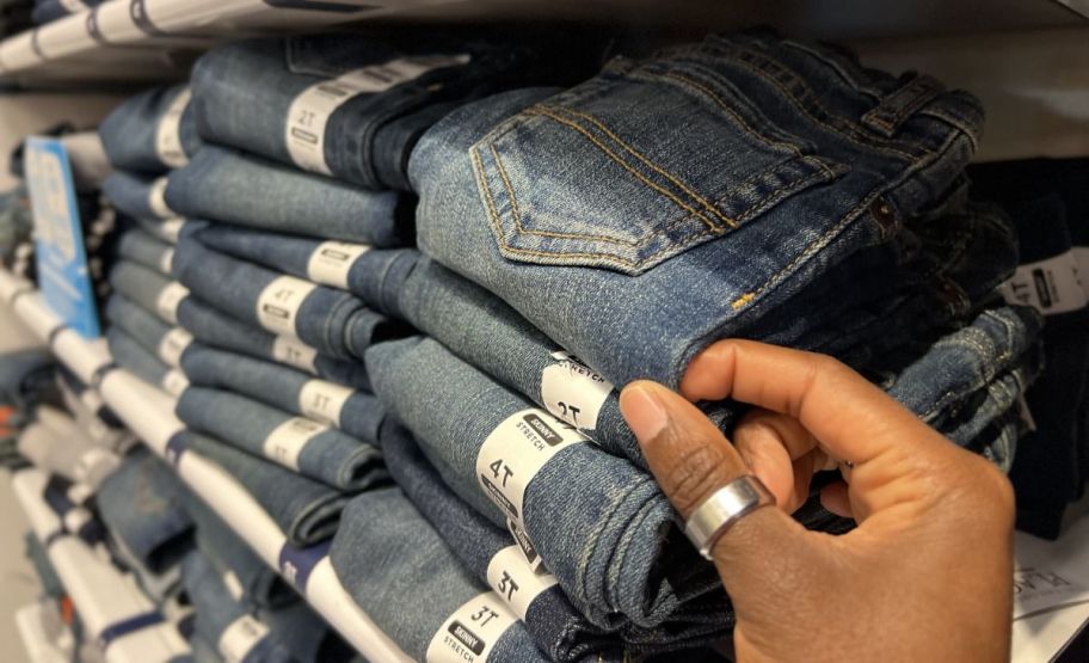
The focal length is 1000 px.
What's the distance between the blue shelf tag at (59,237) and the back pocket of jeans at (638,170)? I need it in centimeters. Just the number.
56.2

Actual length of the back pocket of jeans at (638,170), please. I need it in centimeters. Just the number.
11.6

